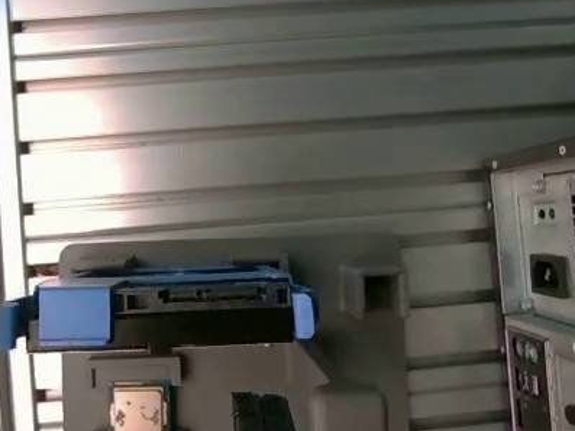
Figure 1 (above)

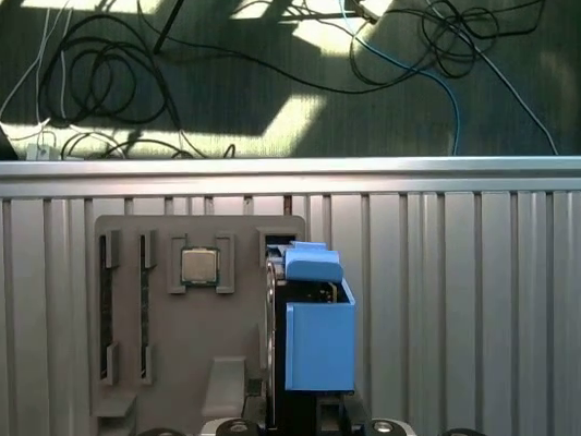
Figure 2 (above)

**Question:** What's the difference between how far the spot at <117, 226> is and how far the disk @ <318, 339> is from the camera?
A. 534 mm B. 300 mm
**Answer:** B. 300 mm

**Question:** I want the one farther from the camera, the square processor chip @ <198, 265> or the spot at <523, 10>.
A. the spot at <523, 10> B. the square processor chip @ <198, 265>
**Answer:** A. the spot at <523, 10>

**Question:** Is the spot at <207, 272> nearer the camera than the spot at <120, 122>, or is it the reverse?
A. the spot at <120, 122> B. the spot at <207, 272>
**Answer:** B. the spot at <207, 272>

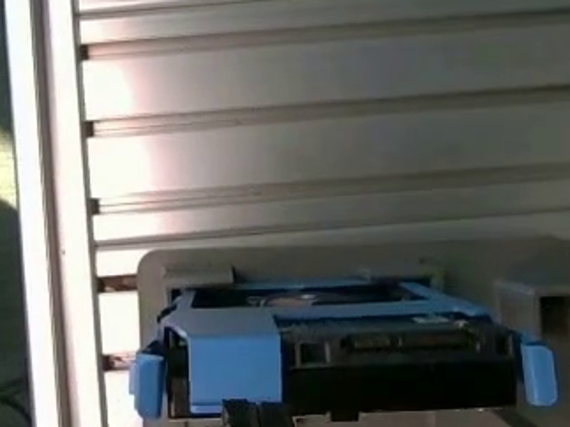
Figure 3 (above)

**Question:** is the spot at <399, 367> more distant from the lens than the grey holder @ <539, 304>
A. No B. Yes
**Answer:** A. No

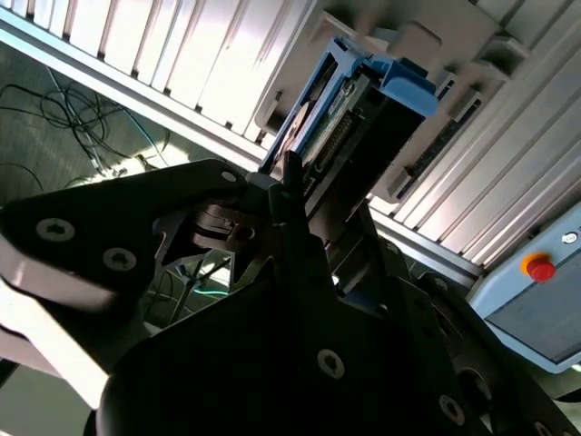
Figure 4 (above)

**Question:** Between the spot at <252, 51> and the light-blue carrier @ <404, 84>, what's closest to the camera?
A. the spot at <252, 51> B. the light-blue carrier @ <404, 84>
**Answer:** B. the light-blue carrier @ <404, 84>

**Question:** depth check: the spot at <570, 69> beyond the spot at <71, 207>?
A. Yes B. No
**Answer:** A. Yes

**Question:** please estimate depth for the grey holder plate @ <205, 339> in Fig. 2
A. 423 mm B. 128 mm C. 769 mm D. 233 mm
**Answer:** A. 423 mm

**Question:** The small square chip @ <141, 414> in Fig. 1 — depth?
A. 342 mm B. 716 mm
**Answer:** A. 342 mm

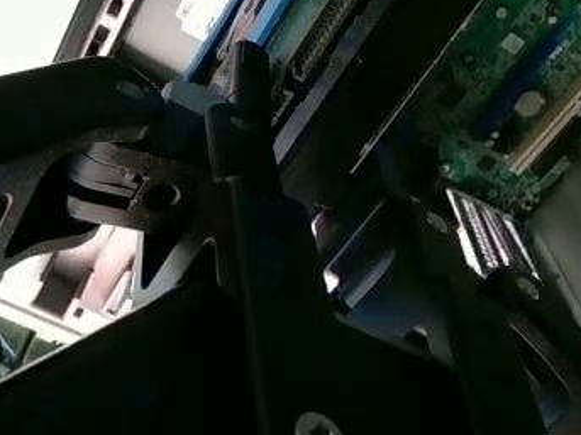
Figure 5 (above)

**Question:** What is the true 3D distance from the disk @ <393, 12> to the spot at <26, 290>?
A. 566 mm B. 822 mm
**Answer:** A. 566 mm

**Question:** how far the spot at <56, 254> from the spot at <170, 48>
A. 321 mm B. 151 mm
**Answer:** A. 321 mm

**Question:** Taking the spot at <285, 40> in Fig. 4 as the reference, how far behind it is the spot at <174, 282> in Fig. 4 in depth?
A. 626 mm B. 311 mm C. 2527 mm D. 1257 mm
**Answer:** D. 1257 mm

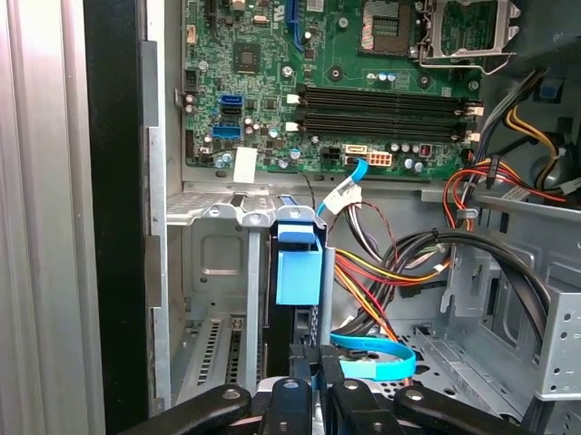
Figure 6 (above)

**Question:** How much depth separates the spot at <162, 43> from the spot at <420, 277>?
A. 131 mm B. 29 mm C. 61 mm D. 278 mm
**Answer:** A. 131 mm

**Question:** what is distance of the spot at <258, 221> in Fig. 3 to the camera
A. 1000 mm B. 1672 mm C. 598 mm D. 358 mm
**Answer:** D. 358 mm

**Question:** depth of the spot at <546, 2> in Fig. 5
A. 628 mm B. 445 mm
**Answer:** B. 445 mm

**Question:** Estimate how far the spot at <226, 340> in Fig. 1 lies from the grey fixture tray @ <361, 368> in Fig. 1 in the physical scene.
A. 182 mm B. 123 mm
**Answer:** A. 182 mm

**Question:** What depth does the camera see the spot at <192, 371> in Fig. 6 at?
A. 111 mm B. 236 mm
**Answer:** B. 236 mm

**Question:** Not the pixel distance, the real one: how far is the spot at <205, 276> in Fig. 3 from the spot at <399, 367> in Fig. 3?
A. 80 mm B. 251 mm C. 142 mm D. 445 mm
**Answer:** C. 142 mm

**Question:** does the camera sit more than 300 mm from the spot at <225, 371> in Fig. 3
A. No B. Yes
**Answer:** A. No

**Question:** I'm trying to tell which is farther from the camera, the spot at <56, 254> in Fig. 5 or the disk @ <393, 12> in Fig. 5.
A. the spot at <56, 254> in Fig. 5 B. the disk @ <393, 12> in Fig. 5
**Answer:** A. the spot at <56, 254> in Fig. 5

